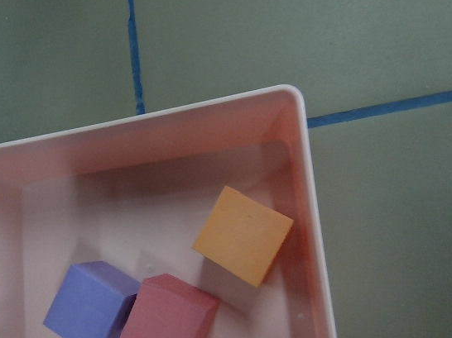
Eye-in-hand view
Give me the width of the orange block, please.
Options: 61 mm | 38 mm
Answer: 61 mm
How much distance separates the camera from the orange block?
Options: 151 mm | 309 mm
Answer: 309 mm
